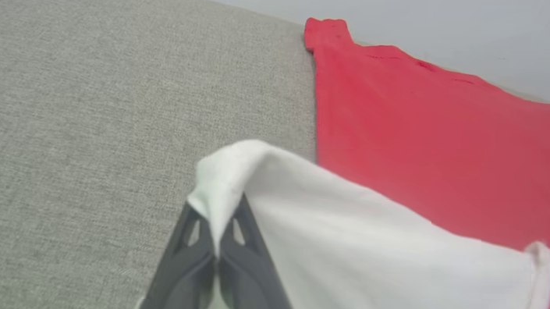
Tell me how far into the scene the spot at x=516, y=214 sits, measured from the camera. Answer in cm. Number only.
26.1
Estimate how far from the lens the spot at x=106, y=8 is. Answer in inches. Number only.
12.1
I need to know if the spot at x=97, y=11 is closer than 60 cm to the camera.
Yes
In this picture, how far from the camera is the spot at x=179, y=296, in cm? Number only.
6.5
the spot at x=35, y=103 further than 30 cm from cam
No
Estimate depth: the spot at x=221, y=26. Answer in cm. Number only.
34.7
